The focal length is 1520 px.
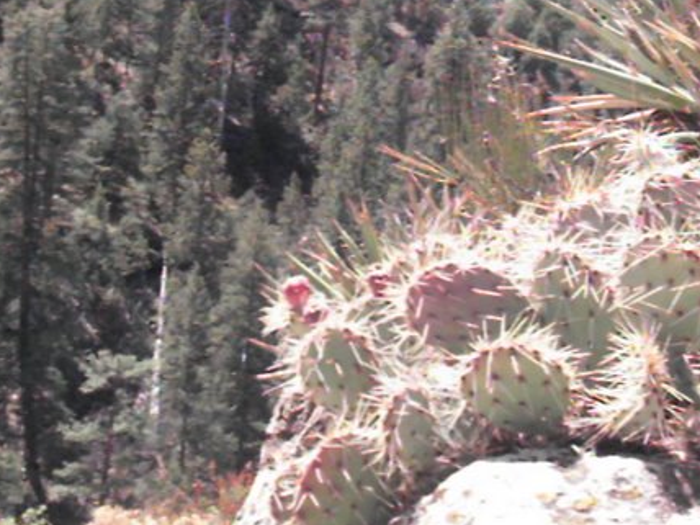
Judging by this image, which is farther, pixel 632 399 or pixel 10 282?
pixel 10 282

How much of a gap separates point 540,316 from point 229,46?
64.0m

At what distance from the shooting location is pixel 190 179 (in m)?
51.6

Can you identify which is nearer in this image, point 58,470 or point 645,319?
point 645,319

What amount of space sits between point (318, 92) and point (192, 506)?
2387 inches

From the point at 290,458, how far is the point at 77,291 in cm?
4389

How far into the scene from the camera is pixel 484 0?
69.4 meters

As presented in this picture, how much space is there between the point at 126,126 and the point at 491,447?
54.6m

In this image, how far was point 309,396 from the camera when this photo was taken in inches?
155

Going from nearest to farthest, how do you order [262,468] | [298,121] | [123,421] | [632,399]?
[632,399] → [262,468] → [123,421] → [298,121]

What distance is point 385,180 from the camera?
152 ft

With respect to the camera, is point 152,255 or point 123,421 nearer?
point 123,421

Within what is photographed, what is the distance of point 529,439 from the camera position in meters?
3.40

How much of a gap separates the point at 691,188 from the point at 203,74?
184 ft

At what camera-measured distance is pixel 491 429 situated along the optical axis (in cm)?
344

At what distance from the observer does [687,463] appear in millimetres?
3236

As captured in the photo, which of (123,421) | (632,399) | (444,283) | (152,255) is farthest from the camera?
(152,255)

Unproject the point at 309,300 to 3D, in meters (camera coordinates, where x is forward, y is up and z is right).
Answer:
(4.23, -0.10, -0.11)

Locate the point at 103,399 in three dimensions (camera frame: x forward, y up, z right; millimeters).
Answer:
(48890, -4404, -7903)

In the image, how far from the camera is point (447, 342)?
3825 millimetres

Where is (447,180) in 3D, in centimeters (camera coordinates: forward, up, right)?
(529, 28, 34)

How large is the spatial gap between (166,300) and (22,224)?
16.5ft

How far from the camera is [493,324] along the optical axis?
12.4 feet
